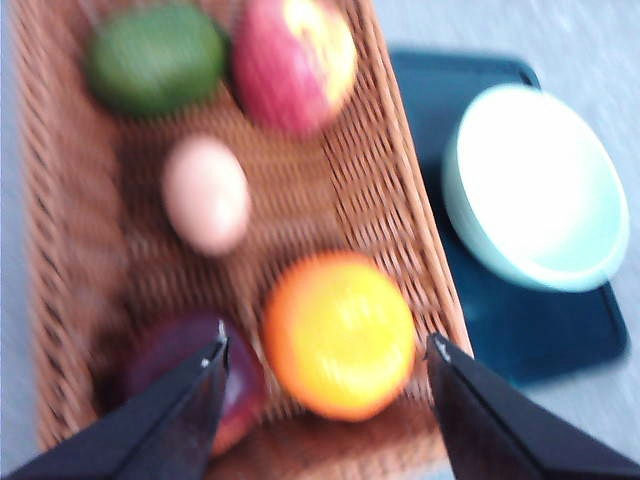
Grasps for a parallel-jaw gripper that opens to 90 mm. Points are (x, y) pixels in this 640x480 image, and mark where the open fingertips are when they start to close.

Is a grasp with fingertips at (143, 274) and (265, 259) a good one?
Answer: No

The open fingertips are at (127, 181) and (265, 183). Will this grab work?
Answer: Yes

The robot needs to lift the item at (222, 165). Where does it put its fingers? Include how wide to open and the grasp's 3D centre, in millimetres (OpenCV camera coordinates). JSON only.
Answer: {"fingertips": [[139, 207], [259, 206]], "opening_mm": 66, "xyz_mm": [-75, -18, 261]}

